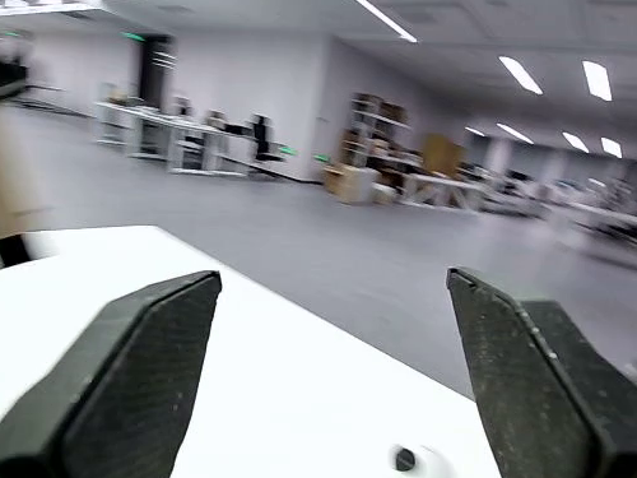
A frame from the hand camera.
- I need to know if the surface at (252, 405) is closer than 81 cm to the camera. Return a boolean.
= True
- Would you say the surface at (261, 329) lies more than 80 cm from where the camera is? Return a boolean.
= False
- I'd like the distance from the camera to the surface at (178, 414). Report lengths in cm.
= 7.8
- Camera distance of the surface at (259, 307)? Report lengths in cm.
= 55.6
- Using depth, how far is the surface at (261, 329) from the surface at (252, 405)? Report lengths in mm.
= 144
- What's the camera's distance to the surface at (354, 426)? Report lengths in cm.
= 35.6
